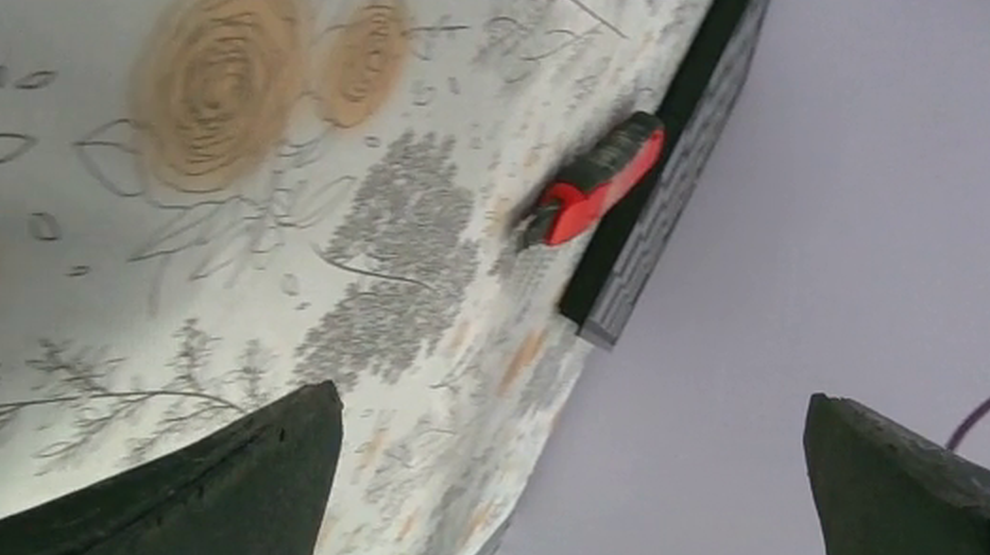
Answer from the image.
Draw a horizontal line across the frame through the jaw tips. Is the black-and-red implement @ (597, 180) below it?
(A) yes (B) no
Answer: B
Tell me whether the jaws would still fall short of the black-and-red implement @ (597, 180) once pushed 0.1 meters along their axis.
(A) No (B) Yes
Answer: B
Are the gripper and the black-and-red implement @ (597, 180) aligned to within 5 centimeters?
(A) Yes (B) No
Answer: B
